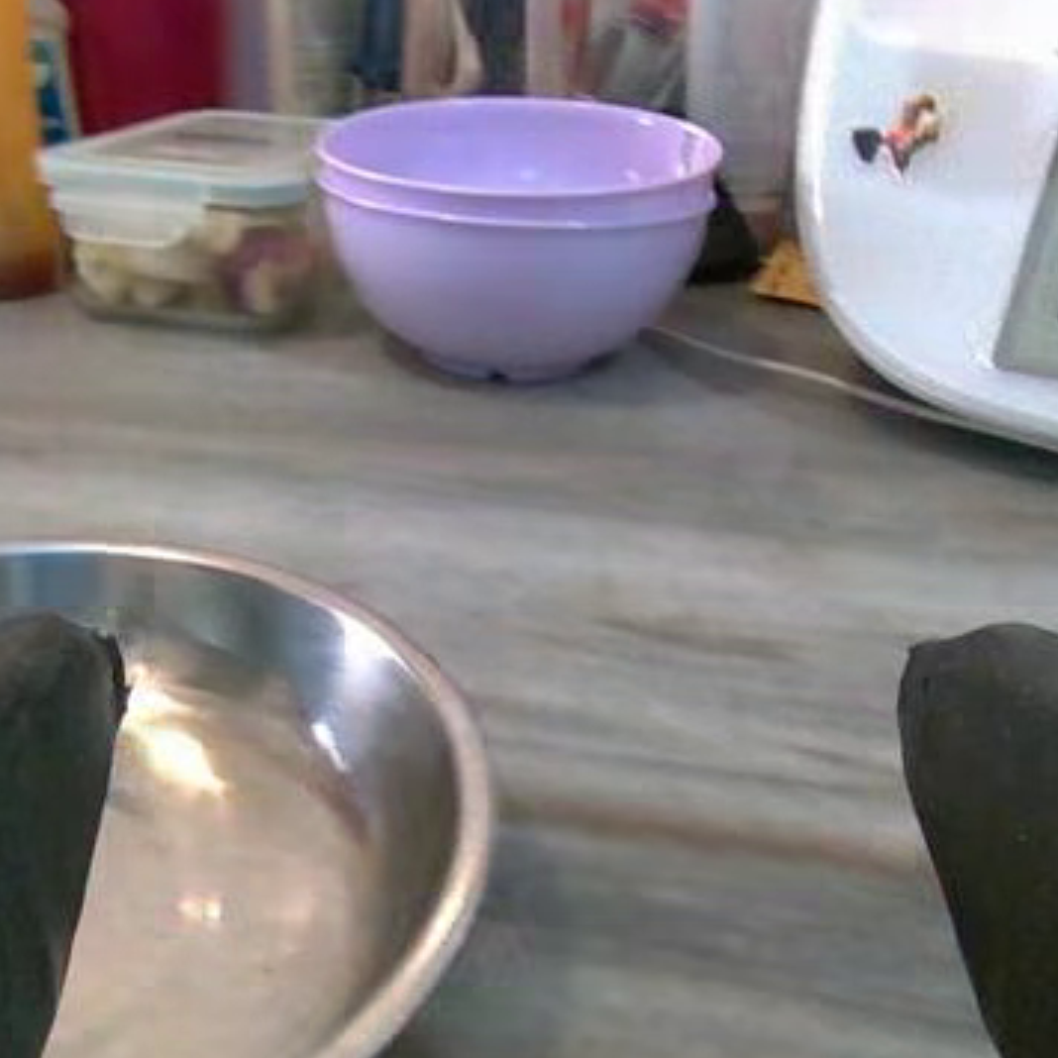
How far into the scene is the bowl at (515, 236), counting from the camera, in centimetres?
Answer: About 37.5 cm
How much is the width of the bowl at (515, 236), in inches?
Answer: About 5.0 in
